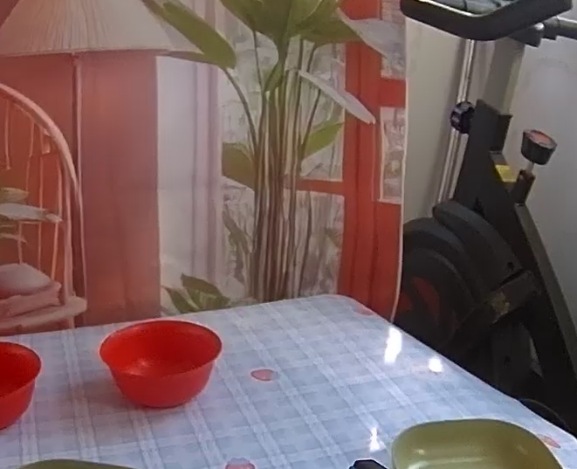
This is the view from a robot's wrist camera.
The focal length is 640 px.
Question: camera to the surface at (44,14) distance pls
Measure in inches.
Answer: Around 30.7 inches

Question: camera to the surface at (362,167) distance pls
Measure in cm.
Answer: Around 102.2 centimeters

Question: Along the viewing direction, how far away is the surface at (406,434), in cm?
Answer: Around 53.3 centimeters

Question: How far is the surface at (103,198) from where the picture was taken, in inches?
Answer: Around 35.1 inches

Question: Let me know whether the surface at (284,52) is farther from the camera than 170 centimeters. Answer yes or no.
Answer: No

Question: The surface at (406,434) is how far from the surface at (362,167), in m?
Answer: Around 0.559 meters

